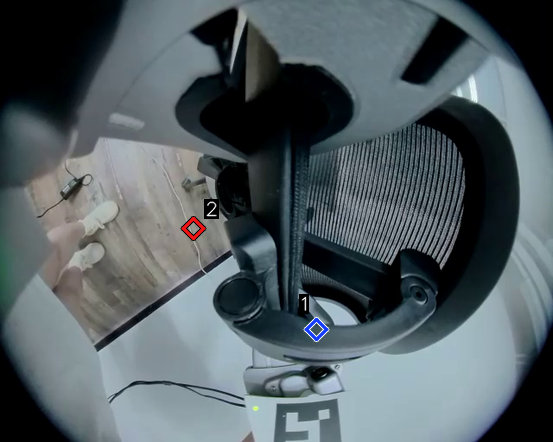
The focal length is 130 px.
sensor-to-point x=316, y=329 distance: 5.0 cm
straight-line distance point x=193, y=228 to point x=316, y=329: 105.7 cm
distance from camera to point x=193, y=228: 90.2 cm
